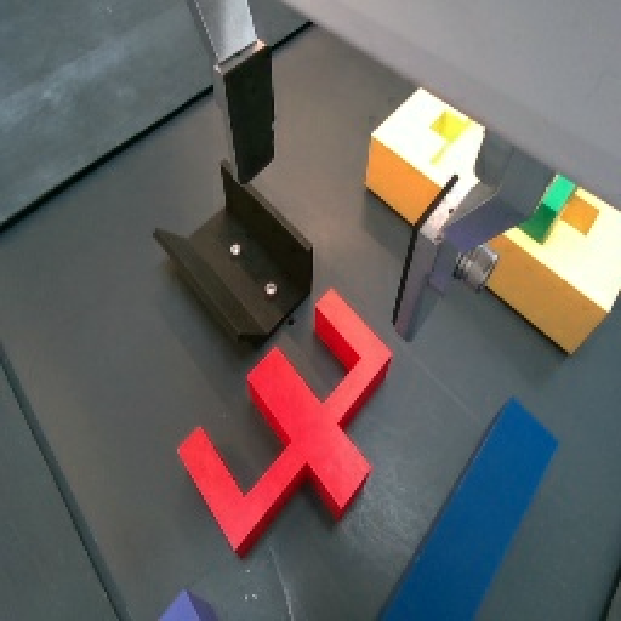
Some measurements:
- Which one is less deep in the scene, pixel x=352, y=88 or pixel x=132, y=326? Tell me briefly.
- Closer: pixel x=132, y=326
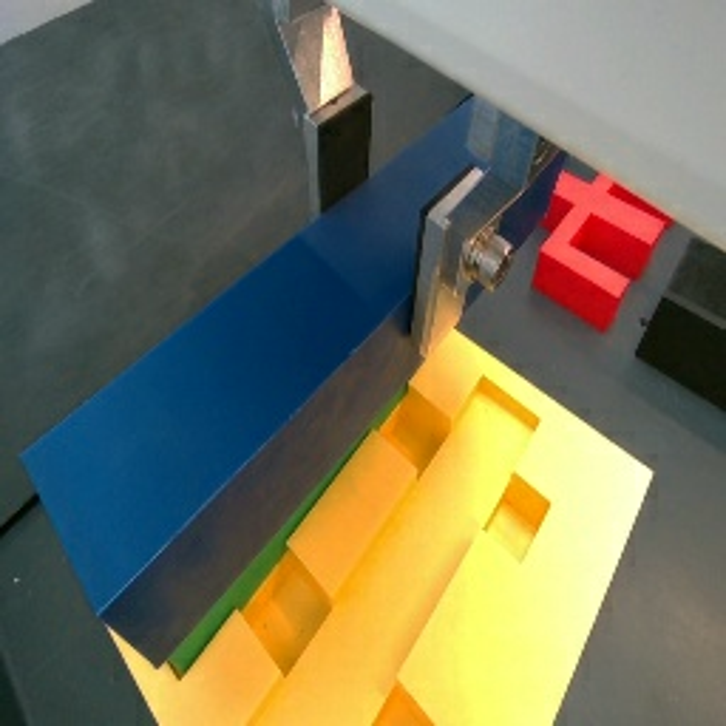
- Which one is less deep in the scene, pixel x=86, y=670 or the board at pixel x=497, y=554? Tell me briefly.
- Closer: the board at pixel x=497, y=554
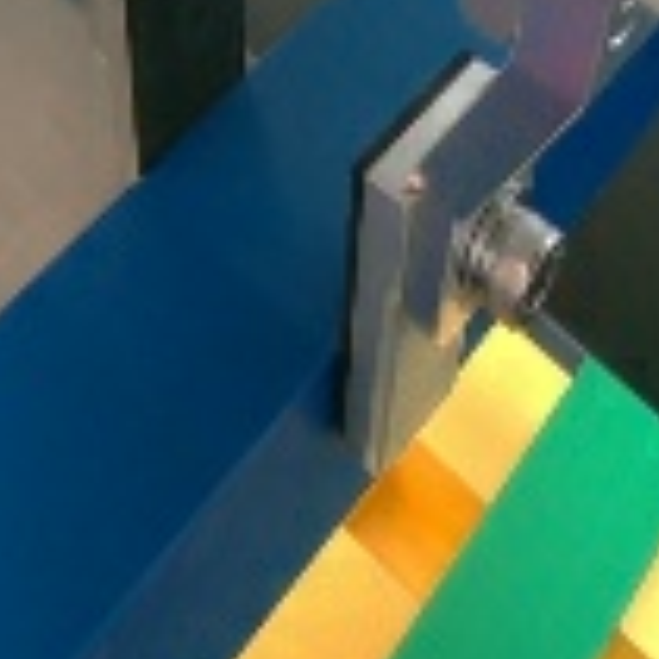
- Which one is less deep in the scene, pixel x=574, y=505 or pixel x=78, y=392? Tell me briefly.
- Closer: pixel x=78, y=392
